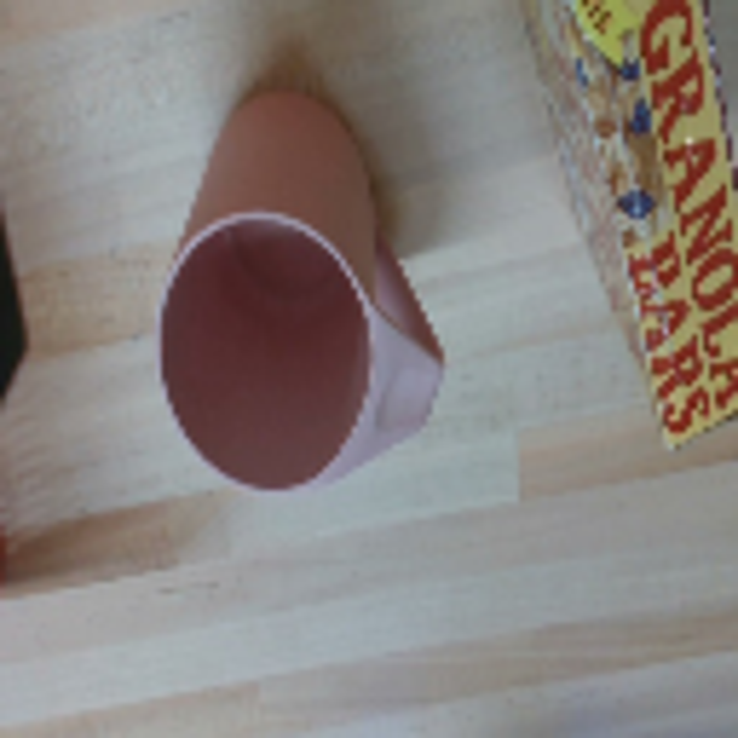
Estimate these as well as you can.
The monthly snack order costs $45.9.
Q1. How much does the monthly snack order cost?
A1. The monthly snack order costs $45.9.

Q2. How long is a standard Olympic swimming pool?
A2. A standard Olympic swimming pool is 50 metres long.

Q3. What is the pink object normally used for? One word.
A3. Drinking

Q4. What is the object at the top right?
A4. It is a box of granola bars.

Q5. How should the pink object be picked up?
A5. By its handle, keeping it upright.

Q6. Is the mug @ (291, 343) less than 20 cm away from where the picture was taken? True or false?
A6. False.

